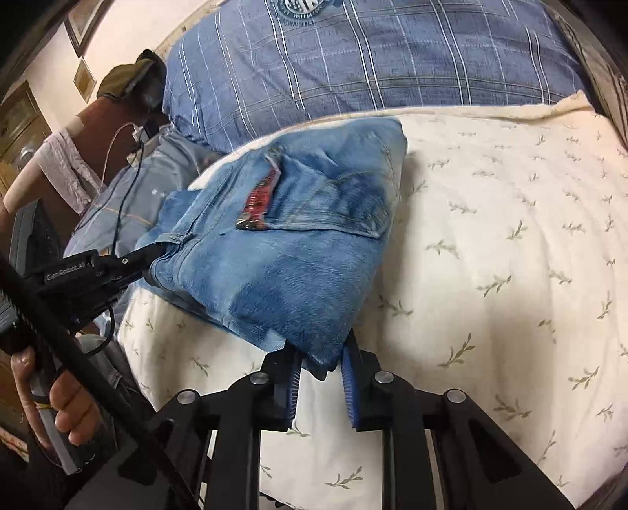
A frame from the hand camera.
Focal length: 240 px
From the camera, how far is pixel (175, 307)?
23.5 centimeters
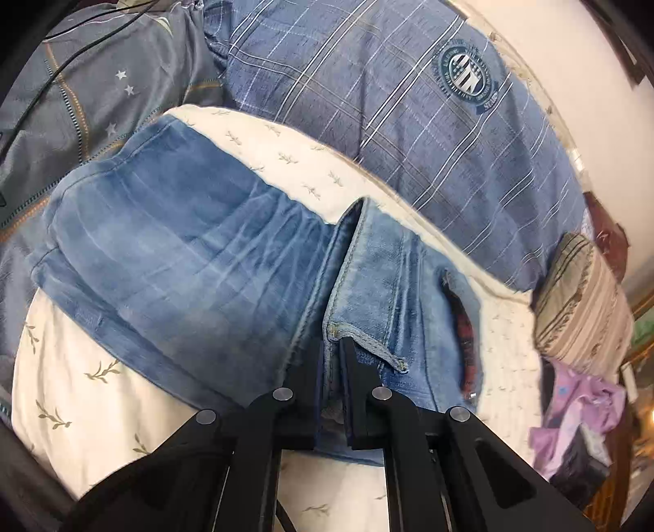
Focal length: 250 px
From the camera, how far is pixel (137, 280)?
11.6 centimeters
